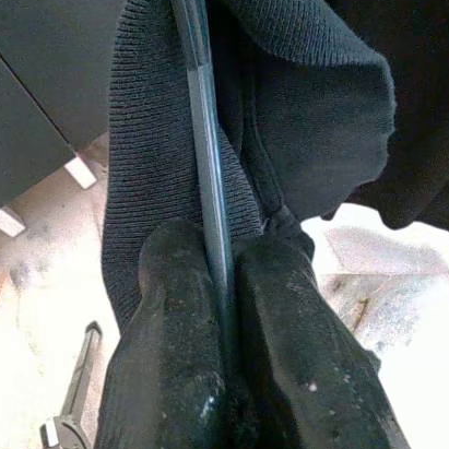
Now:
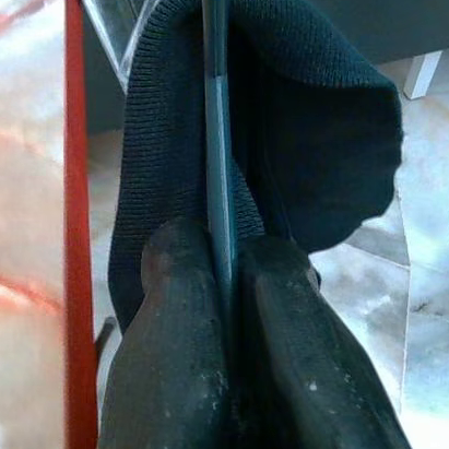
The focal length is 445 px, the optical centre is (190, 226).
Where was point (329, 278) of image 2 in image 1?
hidden
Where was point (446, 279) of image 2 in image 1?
hidden
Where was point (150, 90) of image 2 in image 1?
moved
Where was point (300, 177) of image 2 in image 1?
moved
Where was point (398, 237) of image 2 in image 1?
hidden
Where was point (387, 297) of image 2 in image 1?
hidden
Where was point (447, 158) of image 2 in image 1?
hidden
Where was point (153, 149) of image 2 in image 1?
moved
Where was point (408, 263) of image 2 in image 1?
hidden
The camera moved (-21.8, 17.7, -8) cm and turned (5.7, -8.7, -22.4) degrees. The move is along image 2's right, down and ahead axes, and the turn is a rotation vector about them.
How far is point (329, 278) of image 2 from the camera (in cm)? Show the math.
Match in image 1: hidden, so can't triangulate
Depth ~ 87.5 cm
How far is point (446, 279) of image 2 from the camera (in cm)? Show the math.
Match in image 1: hidden, so can't triangulate
Depth ~ 84.5 cm
